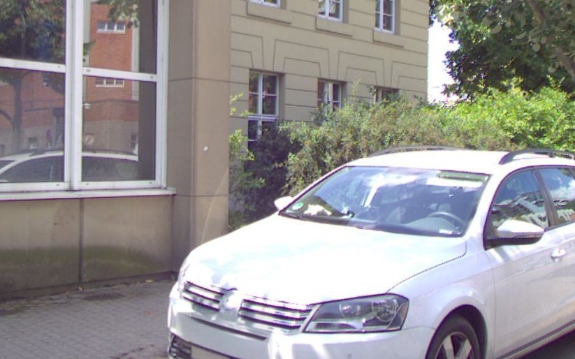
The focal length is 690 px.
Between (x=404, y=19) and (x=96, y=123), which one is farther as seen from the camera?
(x=404, y=19)

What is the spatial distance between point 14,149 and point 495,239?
17.2 ft

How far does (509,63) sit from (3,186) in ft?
101

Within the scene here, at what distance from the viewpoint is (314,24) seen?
60.0 ft

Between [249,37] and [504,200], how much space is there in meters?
12.6

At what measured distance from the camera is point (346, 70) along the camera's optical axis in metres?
19.4

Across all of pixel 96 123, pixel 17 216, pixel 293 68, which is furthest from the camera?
pixel 293 68

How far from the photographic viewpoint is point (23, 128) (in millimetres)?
7447

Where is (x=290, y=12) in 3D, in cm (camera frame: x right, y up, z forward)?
(4, 407, 1752)

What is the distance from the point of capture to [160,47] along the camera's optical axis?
769 centimetres

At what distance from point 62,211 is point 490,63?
96.8 feet

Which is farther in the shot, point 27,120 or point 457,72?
point 457,72

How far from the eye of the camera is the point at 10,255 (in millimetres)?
6179

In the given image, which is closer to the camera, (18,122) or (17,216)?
(17,216)

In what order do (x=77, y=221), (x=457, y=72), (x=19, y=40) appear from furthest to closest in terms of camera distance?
(x=457, y=72), (x=19, y=40), (x=77, y=221)

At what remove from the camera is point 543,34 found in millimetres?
8787

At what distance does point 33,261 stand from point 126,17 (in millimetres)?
3499

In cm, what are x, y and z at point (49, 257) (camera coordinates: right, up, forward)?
(-230, -73, 650)

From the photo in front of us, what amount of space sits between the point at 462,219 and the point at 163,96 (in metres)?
4.24

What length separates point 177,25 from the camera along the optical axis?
7592mm

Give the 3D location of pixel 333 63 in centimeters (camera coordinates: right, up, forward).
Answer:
(120, 302, 1897)

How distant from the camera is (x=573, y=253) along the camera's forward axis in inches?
202

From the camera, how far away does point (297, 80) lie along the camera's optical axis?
17888mm
